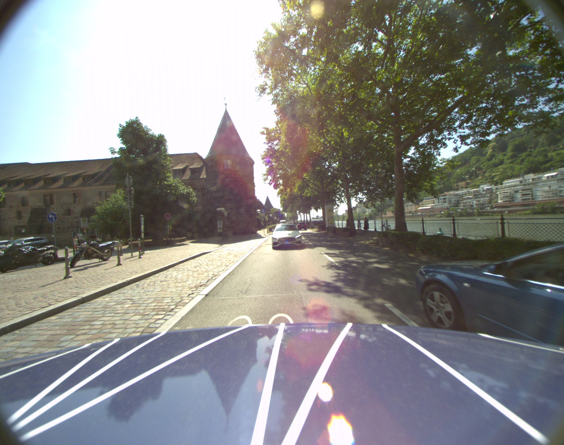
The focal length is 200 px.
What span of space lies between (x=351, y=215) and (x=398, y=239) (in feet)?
32.0

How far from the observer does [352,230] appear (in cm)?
1927

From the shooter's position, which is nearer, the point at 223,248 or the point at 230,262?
the point at 230,262

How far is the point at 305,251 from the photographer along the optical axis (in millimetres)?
10744

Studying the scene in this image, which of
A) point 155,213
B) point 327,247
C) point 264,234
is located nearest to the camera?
point 327,247

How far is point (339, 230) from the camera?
2048 cm

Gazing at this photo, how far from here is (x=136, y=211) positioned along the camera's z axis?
20.1 metres

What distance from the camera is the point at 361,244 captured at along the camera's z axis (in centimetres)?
1308

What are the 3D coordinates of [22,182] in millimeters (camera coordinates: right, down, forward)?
(-45130, -7363, 34306)

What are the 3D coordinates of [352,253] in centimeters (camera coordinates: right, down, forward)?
(336, 139, 961)

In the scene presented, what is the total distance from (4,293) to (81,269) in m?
3.08

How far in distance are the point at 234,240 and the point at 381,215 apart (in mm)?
15082

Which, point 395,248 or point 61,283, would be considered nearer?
point 61,283

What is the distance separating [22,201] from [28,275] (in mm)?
42180

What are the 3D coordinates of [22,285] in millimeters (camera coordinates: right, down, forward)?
(-7747, 1819, 5887)

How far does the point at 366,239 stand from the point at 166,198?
20430mm

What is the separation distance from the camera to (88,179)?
33.7 meters

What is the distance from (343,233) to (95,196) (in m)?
39.2

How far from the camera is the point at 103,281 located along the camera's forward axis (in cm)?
572

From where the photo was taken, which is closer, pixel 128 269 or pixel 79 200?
pixel 128 269

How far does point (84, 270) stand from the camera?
25.1 feet

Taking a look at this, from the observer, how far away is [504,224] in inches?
342

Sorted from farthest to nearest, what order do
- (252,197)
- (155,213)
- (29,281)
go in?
(252,197), (155,213), (29,281)
